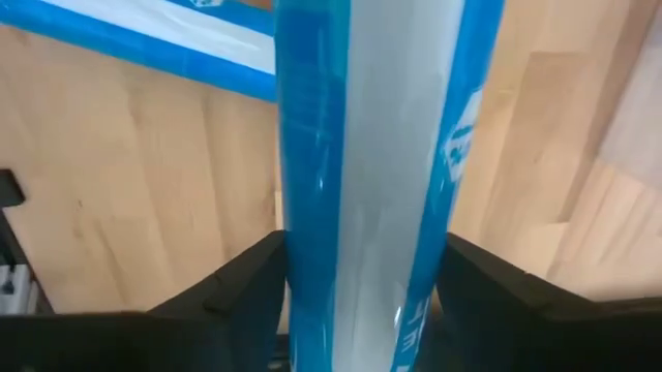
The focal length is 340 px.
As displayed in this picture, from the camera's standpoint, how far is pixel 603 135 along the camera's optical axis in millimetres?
280

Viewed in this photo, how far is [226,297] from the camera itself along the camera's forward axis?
0.06 meters

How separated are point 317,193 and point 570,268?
38.9cm

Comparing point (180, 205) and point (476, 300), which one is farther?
point (180, 205)

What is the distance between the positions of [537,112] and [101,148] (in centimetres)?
32.4

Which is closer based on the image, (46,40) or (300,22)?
(300,22)

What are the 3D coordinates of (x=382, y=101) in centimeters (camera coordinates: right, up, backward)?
(1.0, 1.6, -6.4)

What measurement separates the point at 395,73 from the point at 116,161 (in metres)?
0.24

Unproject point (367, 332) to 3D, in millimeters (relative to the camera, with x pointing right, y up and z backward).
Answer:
(11, -40, -92)

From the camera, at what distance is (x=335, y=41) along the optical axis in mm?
61

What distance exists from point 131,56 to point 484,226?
0.988 feet

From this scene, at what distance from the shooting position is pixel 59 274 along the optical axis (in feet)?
0.89

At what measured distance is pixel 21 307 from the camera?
0.855ft

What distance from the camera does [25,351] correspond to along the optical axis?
0.04 meters

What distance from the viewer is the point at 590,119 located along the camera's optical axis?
27.1cm

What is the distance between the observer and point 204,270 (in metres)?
0.29

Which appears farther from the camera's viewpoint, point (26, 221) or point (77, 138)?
point (26, 221)

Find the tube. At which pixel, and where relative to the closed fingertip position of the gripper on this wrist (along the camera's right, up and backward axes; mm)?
(384, 176), offset (1, 21, 38)
